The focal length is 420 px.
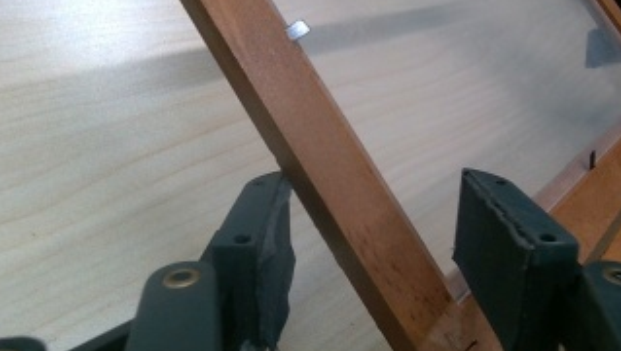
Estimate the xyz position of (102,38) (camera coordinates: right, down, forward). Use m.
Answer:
(-0.092, -0.061, 0.193)

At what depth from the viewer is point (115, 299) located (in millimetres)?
129

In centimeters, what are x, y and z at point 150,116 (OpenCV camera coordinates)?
(-6.4, -2.4, 17.4)

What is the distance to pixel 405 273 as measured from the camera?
9.0 centimetres

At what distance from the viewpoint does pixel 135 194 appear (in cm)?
15.2

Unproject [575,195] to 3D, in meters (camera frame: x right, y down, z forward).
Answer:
(0.099, 0.008, 0.152)

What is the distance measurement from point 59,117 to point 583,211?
0.637 feet

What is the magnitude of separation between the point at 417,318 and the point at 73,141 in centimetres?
13.6

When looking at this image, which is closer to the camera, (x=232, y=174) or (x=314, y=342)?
(x=314, y=342)

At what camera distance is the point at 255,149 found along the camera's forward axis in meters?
0.181

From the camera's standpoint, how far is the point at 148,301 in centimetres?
6.3

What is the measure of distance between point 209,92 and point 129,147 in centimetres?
4.6

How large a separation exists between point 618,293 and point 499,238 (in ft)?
0.067

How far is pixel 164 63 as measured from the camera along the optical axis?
7.68 inches

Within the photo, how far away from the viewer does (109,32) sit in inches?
7.74

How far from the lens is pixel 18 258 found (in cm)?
12.8

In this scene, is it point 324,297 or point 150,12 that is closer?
point 324,297

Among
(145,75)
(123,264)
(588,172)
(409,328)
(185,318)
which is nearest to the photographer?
(185,318)

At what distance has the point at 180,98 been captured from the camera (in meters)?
0.185

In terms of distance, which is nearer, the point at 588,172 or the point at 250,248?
the point at 250,248

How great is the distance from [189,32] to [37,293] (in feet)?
0.457

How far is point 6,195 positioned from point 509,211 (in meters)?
0.146

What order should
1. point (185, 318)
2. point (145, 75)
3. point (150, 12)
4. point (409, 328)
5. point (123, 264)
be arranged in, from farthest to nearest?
point (150, 12)
point (145, 75)
point (123, 264)
point (409, 328)
point (185, 318)
